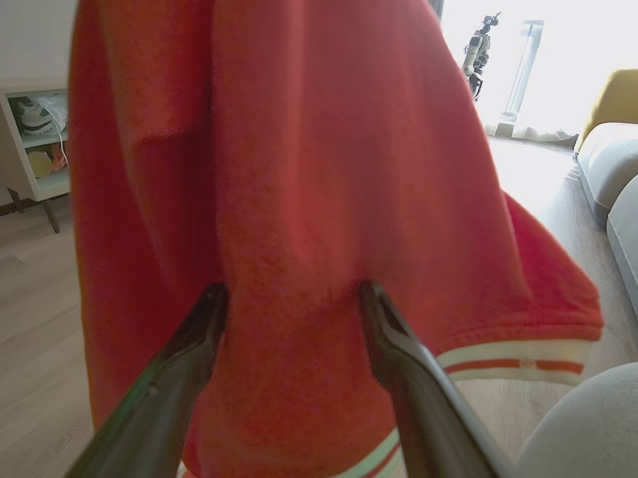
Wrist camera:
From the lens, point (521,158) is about 2636mm away.
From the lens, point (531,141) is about 3257mm away.
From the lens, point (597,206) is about 1543mm away.
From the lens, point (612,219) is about 1370mm away.
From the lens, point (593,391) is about 412mm away.
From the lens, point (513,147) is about 2991mm away.
